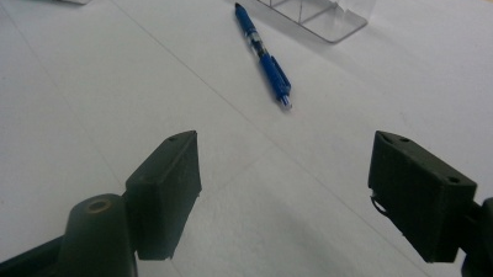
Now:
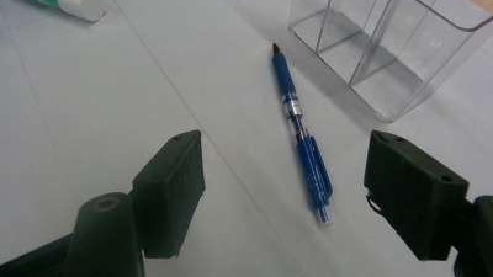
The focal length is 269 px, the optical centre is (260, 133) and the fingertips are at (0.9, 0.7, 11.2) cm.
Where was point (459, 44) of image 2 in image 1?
out of view
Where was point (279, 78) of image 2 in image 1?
[241, 22]
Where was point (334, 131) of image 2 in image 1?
[290, 53]
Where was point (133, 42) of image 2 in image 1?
[119, 15]
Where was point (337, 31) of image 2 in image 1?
out of view
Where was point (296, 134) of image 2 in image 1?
[257, 53]
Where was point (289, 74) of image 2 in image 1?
[248, 18]
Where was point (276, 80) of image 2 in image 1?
[240, 25]
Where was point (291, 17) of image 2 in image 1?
out of view
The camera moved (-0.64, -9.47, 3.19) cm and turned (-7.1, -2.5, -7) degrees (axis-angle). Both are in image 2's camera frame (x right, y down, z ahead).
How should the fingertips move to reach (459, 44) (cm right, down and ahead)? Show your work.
Match in image 1: out of view, so can't triangulate
Estimated depth ≈ 13.1 cm
Right of the camera = (x - centre x) × depth / focal length = (459 - 260) × 13.1 / 269 = 9.7 cm
Down from the camera = (y - centre y) × depth / focal length = (44 - 133) × 13.1 / 269 = -4.3 cm
From the fingertips = (right, down, depth) - fingertips = (9.7, -4.3, 13.1) - (0.9, 0.7, 11.2) = (8.8, -5.0, 1.9) cm
Between the fingers? no
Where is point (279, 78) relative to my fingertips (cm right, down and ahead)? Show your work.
Match in image 1: (241, 22)
Lens distortion: small
With the camera's turn undone = (241, 22) rotated by (7.1, 2.5, 7) degrees = (269, -20)
Disparity in y = -20 - 78 = -98 px
Pixels from centre = -20 - 133 = -153 px
Depth = (focal length × move down - pixels from centre × move ahead) / disparity = (269 × (-9.47) - (-153) × 3.19) / (-98) = (-2547.43 - (-488.07)) / (-98) = -2059.36 / (-98) = 21.0 cm
Right of the camera = (x - centre x) × depth / focal length = (279 - 260) × 21.0 / 269 = 1.5 cm
Down from the camera = (y - centre y) × depth / focal length = (78 - 133) × 21.0 / 269 = -4.3 cm
From the fingertips = (right, down, depth) - fingertips = (1.5, -4.3, 21.0) - (0.9, 0.7, 11.2) = (0.6, -5.0, 9.8) cm
Between the fingers? no
